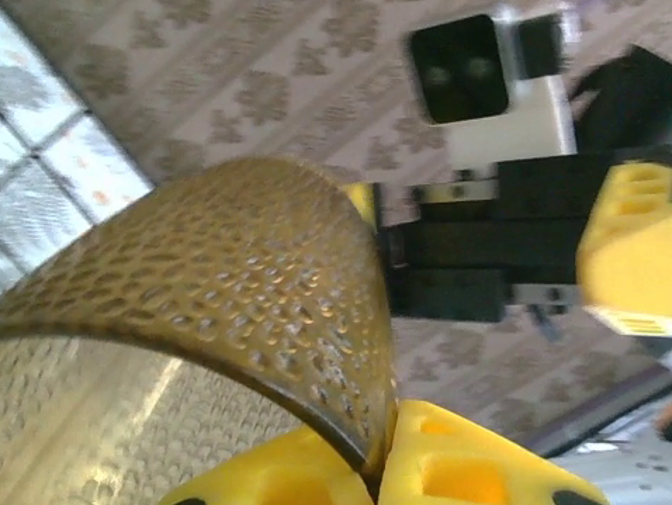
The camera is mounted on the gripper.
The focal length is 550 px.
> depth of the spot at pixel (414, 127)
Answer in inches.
25.6
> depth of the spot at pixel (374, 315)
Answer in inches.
3.9
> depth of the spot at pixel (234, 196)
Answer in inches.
4.2
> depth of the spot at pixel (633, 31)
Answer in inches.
23.1
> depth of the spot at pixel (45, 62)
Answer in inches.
24.1
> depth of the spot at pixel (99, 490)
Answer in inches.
4.5
